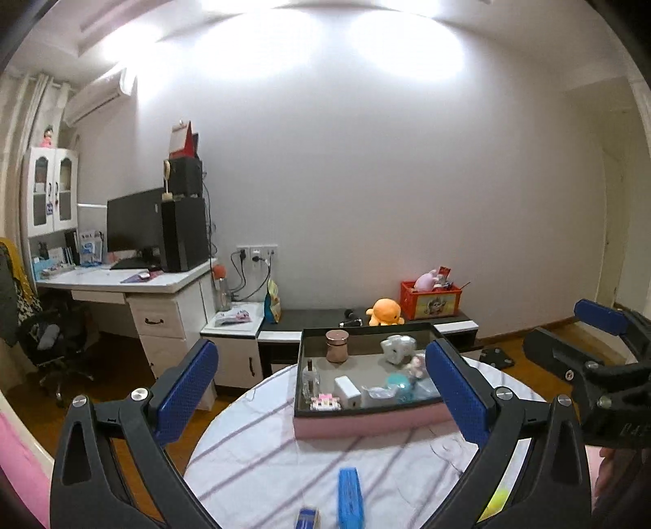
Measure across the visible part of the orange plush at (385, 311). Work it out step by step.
True size ≈ 18.7 cm
Endpoints: (365, 313), (401, 310)
Size in pixels = √((401 − 365)² + (313 − 310)²) = 36 px
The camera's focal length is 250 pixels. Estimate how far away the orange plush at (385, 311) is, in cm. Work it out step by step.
Depth = focal length × true size ÷ size in pixels = 250 × 18.7 ÷ 36 = 129.9 cm
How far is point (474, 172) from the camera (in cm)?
129.8
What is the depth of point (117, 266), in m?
1.222
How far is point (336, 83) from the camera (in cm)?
118.0
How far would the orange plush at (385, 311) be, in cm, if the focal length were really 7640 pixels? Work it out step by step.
Depth = focal length × true size ÷ size in pixels = 7640 × 18.7 ÷ 36 = 3968.6 cm
